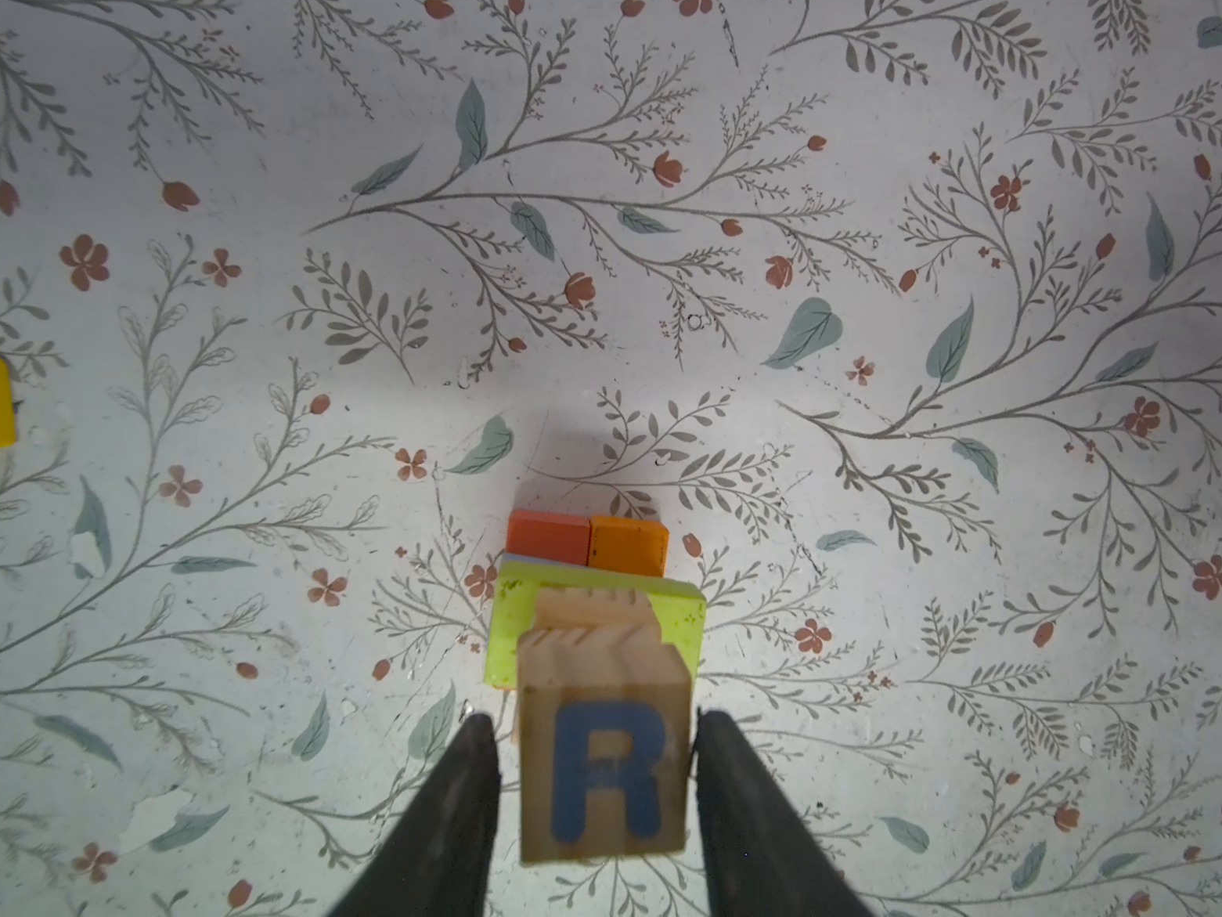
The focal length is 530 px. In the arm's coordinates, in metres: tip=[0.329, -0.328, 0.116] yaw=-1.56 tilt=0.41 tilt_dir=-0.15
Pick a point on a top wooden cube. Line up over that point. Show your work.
Top wooden cube: pixel (601, 774)
Spot straight below the gripper: (598, 746)
Offset right in the image: about 0.000 m
Offset up in the image: about -0.002 m
Image right, in the arm's axes = (cos(yaw), sin(yaw)) = (cos(-1.56), sin(-1.56)) = (0.011, -1.000)
Image up, in the arm's axes = (-sin(yaw), cos(yaw)) = (1.000, 0.011)
Move = offset right * image right + offset up * image up = 0.000 * (0.011, -1.000) + (-0.002) * (1.000, 0.011) = (-0.002, 0.000) m
Target = tip + move = (0.329, -0.328) + (-0.002, 0.000) = (0.327, -0.328) m
Distance to move = sqrt((-0.002)^2 + 0.000^2) = 0.002 m
Lined up before moving (within 0.02 m)? 0.002 < 0.02, so yes
